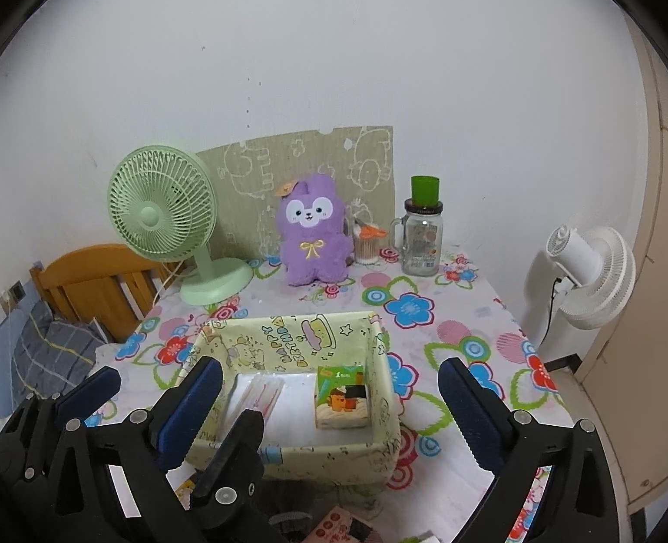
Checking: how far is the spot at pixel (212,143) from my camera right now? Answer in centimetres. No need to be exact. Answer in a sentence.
The scene depth at the spot at pixel (212,143) is 50 cm.
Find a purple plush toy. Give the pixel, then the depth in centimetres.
(310,238), 49 cm
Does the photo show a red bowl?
nope
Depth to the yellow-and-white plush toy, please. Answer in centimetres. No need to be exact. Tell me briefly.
I can't spot any yellow-and-white plush toy.
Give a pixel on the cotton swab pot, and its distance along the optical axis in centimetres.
(367,246), 54 cm
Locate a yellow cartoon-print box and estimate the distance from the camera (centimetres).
(375,447), 15 cm
